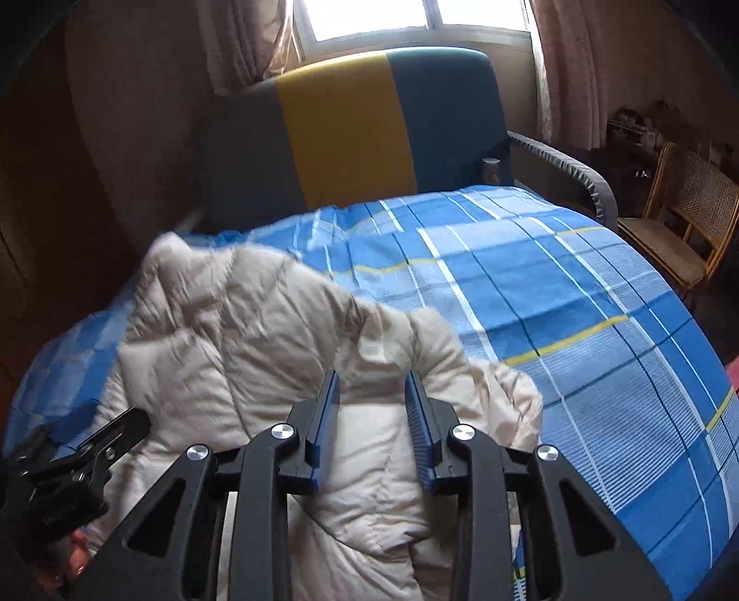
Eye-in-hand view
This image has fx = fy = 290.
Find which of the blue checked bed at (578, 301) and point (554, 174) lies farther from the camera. point (554, 174)
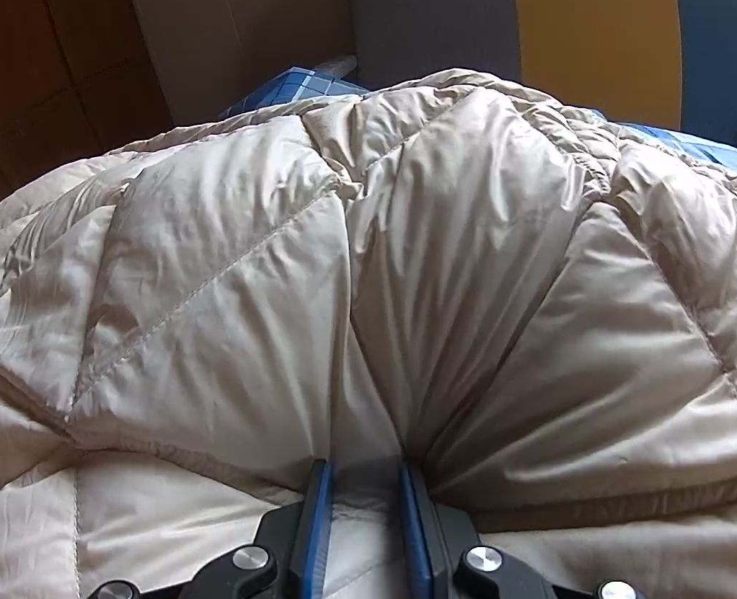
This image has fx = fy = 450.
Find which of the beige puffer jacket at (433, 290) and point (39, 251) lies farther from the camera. point (39, 251)
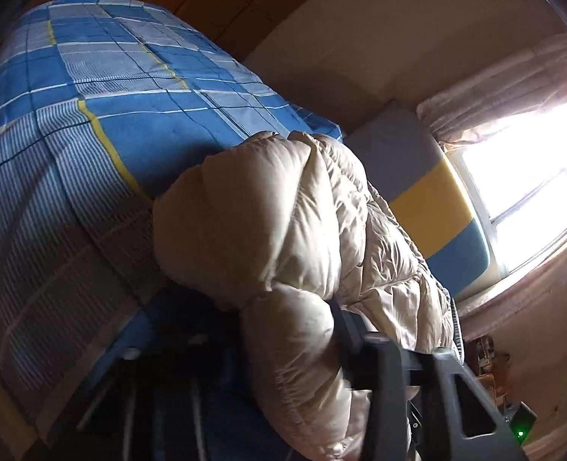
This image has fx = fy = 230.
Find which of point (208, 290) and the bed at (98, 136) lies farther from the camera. bed at (98, 136)
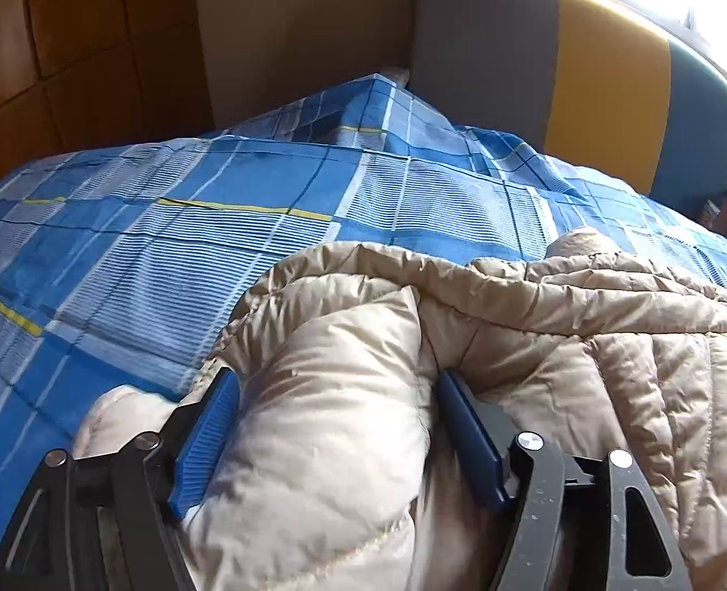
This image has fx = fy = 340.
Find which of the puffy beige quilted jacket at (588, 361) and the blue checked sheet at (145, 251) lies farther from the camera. blue checked sheet
